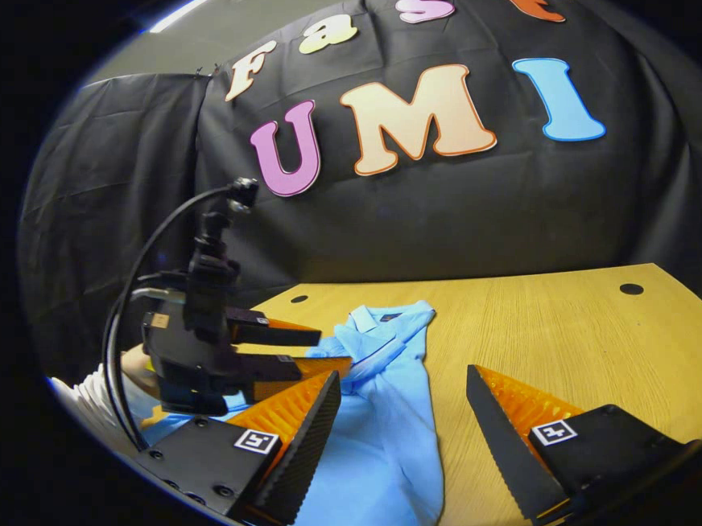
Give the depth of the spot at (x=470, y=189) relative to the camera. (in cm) around 52.2 cm
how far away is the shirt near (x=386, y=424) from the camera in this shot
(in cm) around 22.9 cm
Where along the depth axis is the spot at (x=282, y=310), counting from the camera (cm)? around 65.8 cm
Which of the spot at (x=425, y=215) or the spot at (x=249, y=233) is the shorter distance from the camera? the spot at (x=425, y=215)
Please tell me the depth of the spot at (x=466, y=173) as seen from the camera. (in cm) around 51.3 cm
